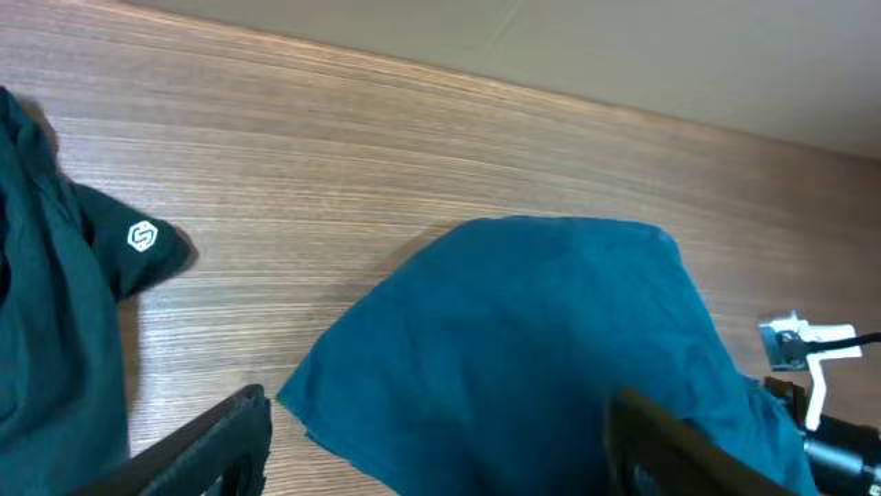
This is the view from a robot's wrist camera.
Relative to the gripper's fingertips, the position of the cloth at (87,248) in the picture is higher.
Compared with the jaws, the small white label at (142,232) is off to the left.
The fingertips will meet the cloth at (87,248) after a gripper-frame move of 22 centimetres to the left, 5 centimetres down and 17 centimetres forward.
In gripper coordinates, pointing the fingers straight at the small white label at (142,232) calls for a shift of 20 centimetres to the left and 5 centimetres down.
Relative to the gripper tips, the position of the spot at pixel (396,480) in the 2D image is lower.
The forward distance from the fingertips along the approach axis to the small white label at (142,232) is 20 centimetres.
